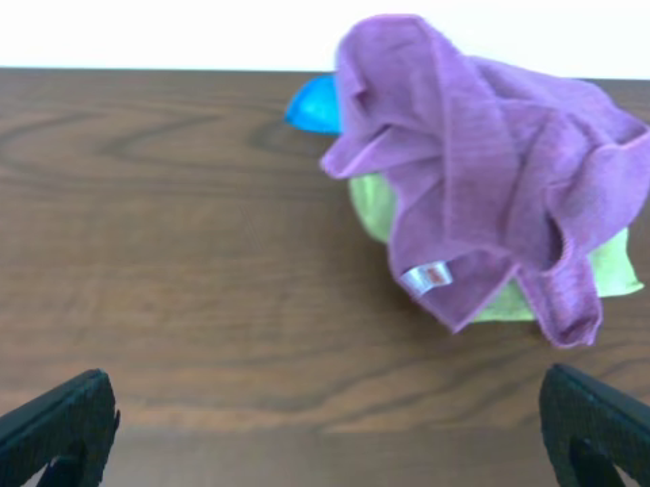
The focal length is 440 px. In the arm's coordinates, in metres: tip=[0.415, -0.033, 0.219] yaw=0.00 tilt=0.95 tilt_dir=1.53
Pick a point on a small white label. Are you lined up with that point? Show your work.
Small white label: pixel (428, 276)
Spot straight below the gripper: (301, 463)
Offset right in the image ≈ 0.088 m
Offset up in the image ≈ 0.119 m
Image right, in the arm's axes = (cos(yaw), sin(yaw)) = (cos(0.00), sin(0.00)) = (1.000, 0.000)
Image up, in the arm's axes = (-sin(yaw), cos(yaw)) = (0.000, 1.000)
Move = offset right × image right + offset up × image up = 0.088 × (1.000, 0.000) + 0.119 × (0.000, 1.000) = (0.088, 0.119) m
New position = tip + move = (0.415, -0.033) + (0.088, 0.119) = (0.503, 0.086) m
Distance to move = √(0.088² + 0.119²) = 0.148 m
Lined up (within 0.02 m)? 0.148 ≥ 0.02, so no
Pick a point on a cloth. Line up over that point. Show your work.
Cloth: pixel (513, 160)
Spot straight below the gripper: (301, 463)
Offset right in the image ≈ 0.134 m
Offset up in the image ≈ 0.175 m
Image right, in the arm's axes = (cos(yaw), sin(yaw)) = (cos(0.00), sin(0.00)) = (1.000, 0.000)
Image up, in the arm's axes = (-sin(yaw), cos(yaw)) = (0.000, 1.000)
Move = offset right × image right + offset up × image up = 0.134 × (1.000, 0.000) + 0.175 × (0.000, 1.000) = (0.134, 0.175) m
New position = tip + move = (0.415, -0.033) + (0.134, 0.175) = (0.549, 0.142) m
Distance to move = √(0.134² + 0.175²) = 0.220 m
Already lined up (within 0.02 m)? 0.220 ≥ 0.02, so no
